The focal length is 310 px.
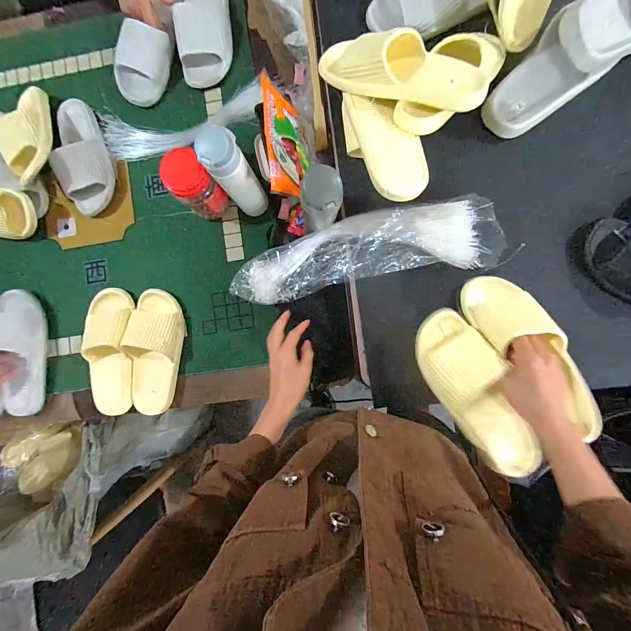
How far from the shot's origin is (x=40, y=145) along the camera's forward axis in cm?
65.9

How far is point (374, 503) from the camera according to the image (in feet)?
0.85

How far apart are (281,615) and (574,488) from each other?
369 millimetres

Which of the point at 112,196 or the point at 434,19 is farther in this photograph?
the point at 112,196

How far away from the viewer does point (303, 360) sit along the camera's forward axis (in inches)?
18.92

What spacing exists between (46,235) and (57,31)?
643 millimetres

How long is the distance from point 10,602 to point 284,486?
2393 millimetres

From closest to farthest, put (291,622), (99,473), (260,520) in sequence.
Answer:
1. (291,622)
2. (260,520)
3. (99,473)

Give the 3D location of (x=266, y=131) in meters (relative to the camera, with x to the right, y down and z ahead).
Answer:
(-0.077, -0.289, 0.482)

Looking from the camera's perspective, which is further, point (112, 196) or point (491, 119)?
point (112, 196)

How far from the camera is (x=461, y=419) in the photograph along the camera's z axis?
0.46 metres

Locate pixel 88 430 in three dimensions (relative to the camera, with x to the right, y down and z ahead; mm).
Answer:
(-600, 304, 809)

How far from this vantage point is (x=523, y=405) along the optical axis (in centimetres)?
40.5

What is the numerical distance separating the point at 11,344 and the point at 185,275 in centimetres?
42.7

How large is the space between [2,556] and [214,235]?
0.90 metres

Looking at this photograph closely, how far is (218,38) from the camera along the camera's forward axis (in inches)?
26.83

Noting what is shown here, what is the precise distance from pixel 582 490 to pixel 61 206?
3.650 ft

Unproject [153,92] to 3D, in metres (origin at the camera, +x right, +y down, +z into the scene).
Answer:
(-0.375, -0.516, 0.710)

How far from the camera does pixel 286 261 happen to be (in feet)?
1.80

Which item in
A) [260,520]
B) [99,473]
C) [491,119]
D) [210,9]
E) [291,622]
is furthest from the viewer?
[99,473]

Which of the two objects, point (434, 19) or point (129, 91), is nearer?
point (434, 19)

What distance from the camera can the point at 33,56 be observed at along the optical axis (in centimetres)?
89.4

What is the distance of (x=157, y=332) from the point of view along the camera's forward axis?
0.65 m
